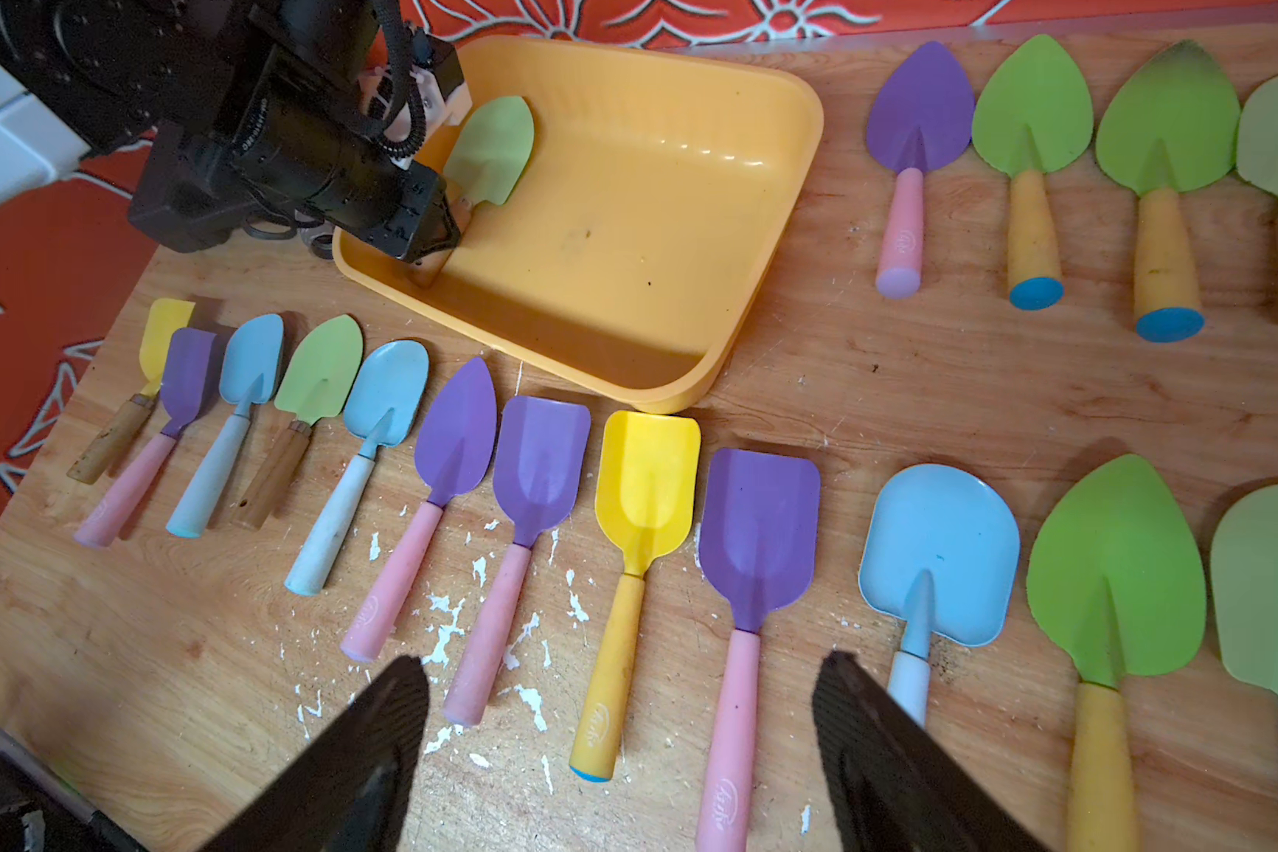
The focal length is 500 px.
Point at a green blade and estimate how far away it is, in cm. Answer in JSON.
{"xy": [1032, 125], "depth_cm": 35.5}
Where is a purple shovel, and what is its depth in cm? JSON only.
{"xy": [925, 106], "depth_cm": 37.9}
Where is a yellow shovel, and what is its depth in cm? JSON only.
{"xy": [172, 312], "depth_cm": 53.2}
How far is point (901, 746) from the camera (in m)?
0.070
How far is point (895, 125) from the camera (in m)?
0.383
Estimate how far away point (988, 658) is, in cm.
26.7
